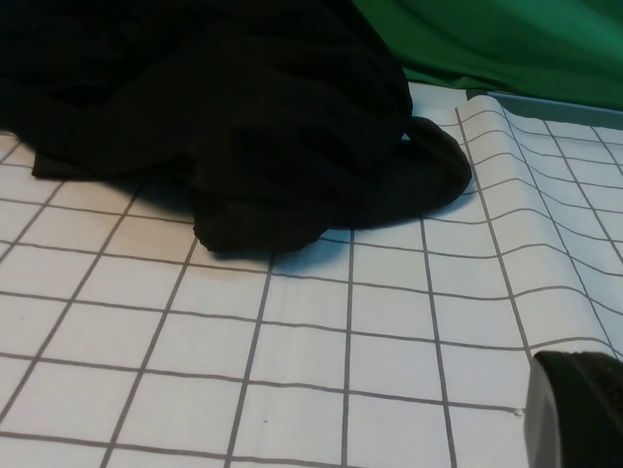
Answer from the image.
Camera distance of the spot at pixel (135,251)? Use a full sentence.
The spot at pixel (135,251) lies at roughly 13.8 in from the camera.

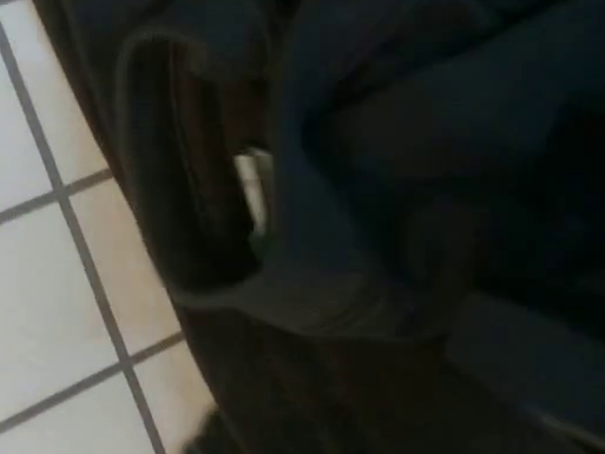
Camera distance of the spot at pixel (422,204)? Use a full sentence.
The spot at pixel (422,204) lies at roughly 8.9 in from the camera.

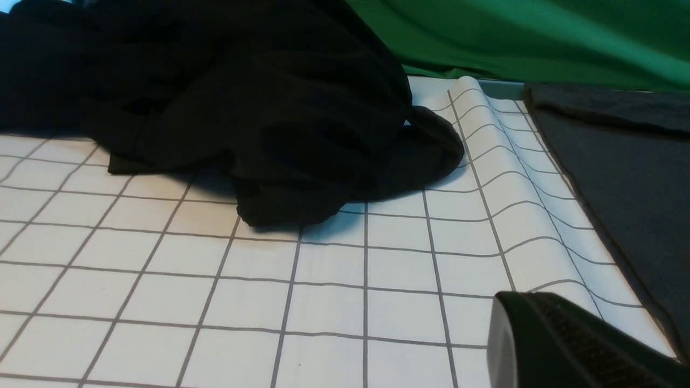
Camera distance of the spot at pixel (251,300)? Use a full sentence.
The spot at pixel (251,300) lies at roughly 11.8 in from the camera.

